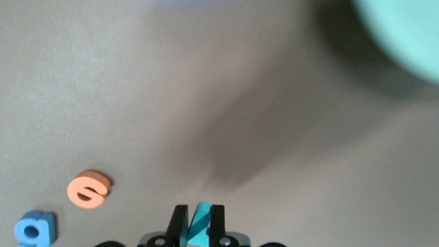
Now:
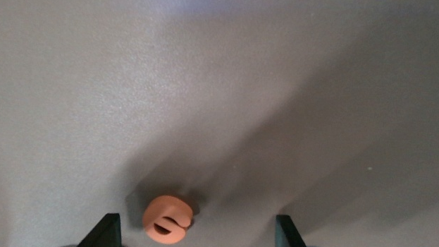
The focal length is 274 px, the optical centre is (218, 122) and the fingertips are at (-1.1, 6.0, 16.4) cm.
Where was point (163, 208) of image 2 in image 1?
[85, 180]
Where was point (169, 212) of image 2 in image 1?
[90, 183]
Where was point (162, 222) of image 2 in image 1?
[84, 191]
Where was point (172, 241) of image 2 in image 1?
[93, 206]
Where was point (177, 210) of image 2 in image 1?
[97, 182]
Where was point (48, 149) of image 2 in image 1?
out of view
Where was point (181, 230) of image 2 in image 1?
[100, 197]
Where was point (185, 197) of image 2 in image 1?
[104, 171]
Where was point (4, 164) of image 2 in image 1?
out of view
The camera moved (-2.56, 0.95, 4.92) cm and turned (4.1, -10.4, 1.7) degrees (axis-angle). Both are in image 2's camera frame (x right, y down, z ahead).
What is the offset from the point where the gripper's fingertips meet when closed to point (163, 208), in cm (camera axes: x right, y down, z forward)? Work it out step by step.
Match in image 1: (85, 180)
Lens distortion: small, but the shift is too small to rely on once the turn is undone
Estimated depth ~ 14.4 cm
Right of the camera = (x - centre x) * depth / focal length = (163 - 218) * 14.4 / 274 = -2.9 cm
Down from the camera = (y - centre y) * depth / focal length = (208 - 122) * 14.4 / 274 = 4.5 cm
Offset = (right, down, depth) - fingertips = (-2.9, 4.5, 14.4) - (-1.1, 6.0, 16.4) = (-1.8, -1.5, -2.0) cm
Between the fingers? maybe
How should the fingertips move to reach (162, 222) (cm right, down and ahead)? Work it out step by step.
Match in image 1: (84, 191)
Lens distortion: small
Corrected for the turn = (84, 191) rotated by (-4.1, 10.4, -1.7) degrees = (141, 210)
Disparity in x = 141 - 162 = -21 px
Pixels from centre = 141 - 218 = -77 px
Depth = (focal length * move right - pixels from centre * move ahead) / disparity = (274 * (-2.56) - (-77) * 4.92) / (-21) = (-701.44 - (-378.84)) / (-21) = -322.6 / (-21) = 15.4 cm
Right of the camera = (x - centre x) * depth / focal length = (162 - 218) * 15.4 / 274 = -3.1 cm
Down from the camera = (y - centre y) * depth / focal length = (222 - 122) * 15.4 / 274 = 5.6 cm
Offset = (right, down, depth) - fingertips = (-3.1, 5.6, 15.4) - (-1.1, 6.0, 16.4) = (-2.0, -0.4, -1.0) cm
Between the fingers? maybe
